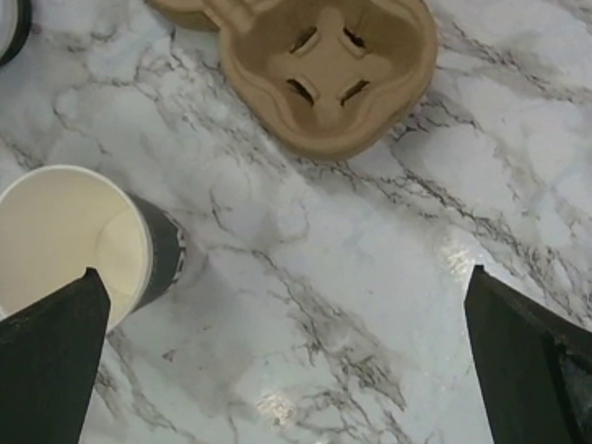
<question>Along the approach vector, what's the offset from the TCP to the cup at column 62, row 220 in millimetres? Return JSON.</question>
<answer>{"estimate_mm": 159}</answer>
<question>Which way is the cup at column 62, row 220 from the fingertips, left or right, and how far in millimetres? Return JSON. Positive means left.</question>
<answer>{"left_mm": 140}</answer>
